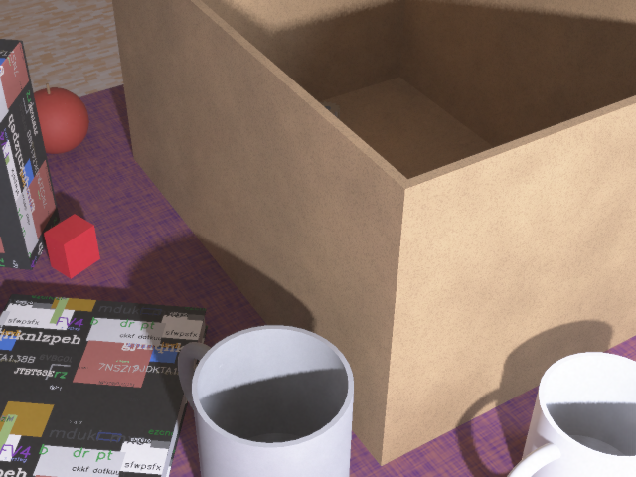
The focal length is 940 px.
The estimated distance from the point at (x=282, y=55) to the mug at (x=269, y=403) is 39.6 cm.
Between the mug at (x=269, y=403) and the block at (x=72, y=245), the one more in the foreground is the mug.
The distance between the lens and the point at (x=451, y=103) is 91.3 cm.
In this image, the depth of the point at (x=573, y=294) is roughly 61.0 cm.
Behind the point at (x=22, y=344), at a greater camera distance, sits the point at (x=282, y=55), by 22.6 cm.
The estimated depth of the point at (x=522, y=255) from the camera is 55.1 cm.
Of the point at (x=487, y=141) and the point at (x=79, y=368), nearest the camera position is the point at (x=79, y=368).
